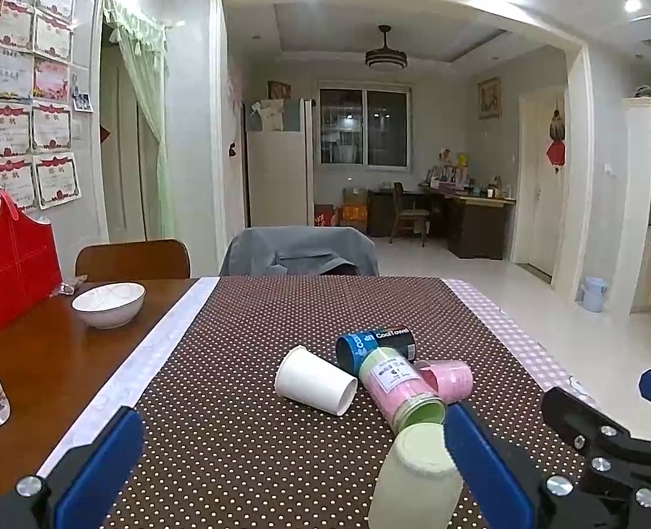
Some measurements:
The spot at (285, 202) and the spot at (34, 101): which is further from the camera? I think the spot at (285, 202).
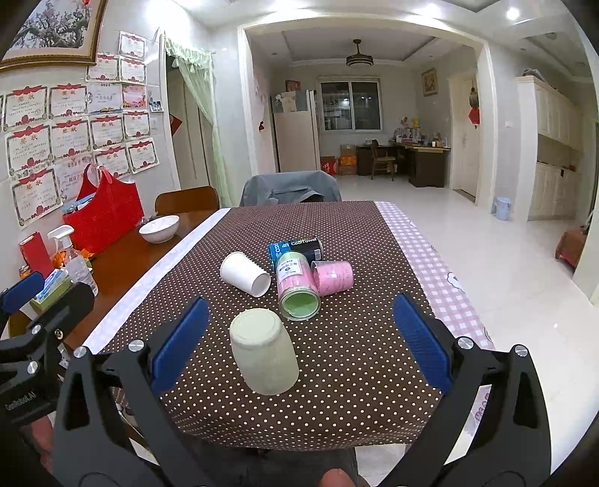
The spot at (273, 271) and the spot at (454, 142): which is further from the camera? I think the spot at (454, 142).
